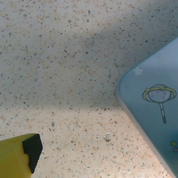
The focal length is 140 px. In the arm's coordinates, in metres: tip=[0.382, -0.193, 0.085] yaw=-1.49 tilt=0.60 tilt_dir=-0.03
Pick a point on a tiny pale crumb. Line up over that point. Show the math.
Tiny pale crumb: at (107, 137)
Spot straight below the gripper: (107, 126)
Error right in the image ≈ 0.000 m
Error up in the image ≈ -0.013 m
Image right, in the arm's axes = (cos(yaw), sin(yaw)) = (cos(-1.49), sin(-1.49)) = (0.081, -0.997)
Image up, in the arm's axes = (-sin(yaw), cos(yaw)) = (0.997, 0.081)
Move = error right · image right + error up · image up = 0.000 · (0.081, -0.997) + (-0.013) · (0.997, 0.081) = (-0.013, -0.001) m
Target = tip + move = (0.382, -0.193) + (-0.013, -0.001) = (0.369, -0.194) m
Distance to move = √((-0.013)² + (-0.001)²) = 0.013 m
Lined up already (within 0.02 m)? 0.013 < 0.02, so yes
